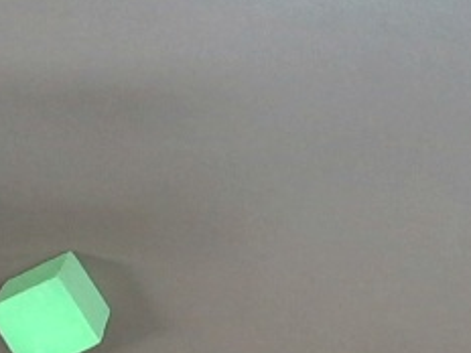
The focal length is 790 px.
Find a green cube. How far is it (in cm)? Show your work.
Pixel: (49, 311)
Edge pixels: (3, 337), (95, 291)
Size in pixels = sqrt((95 - 3)**2 + (337 - 291)**2) = 103 px
Real size ~ 7.4 cm
Depth = focal length * real size / size in pixels = 790 * 7.4 / 103 = 56.8 cm
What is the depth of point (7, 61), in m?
0.586
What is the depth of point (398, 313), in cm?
62.0
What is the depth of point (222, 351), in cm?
63.0
